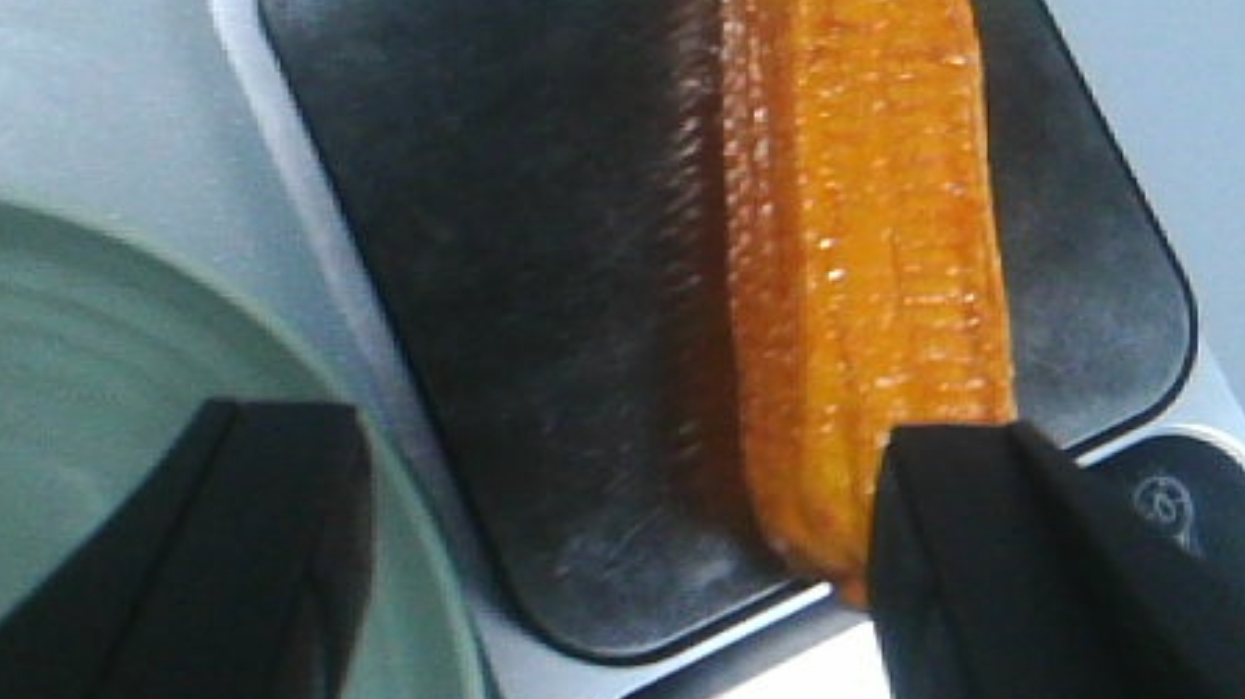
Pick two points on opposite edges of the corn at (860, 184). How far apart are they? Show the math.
Real size ≈ 4.0 cm
Opposite edges: (727, 195), (987, 175)
Apparent size = √((987 − 727)² + (195 − 175)²) = 261 px
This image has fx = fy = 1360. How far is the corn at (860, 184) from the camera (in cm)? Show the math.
Depth = focal length × real size / apparent size = 1360 × 4.0 / 261 = 20.8 cm
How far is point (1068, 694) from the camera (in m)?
0.084
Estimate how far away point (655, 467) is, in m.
0.223
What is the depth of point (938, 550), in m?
0.097
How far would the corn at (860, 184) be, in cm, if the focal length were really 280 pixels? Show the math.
Depth = focal length × real size / apparent size = 280 × 4.0 / 261 = 4.3 cm
